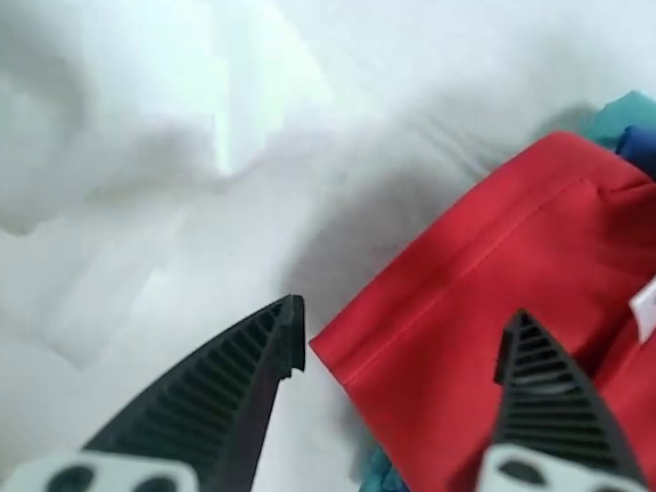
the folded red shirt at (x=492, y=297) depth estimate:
13.5 cm
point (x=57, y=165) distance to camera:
14.8 cm
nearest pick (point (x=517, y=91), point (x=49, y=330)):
point (x=49, y=330)
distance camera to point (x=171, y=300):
15.8 cm
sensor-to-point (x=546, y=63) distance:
18.9 cm
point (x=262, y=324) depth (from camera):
12.0 cm
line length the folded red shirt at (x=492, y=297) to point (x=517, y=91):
9.0 cm
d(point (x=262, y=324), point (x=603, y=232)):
9.4 cm
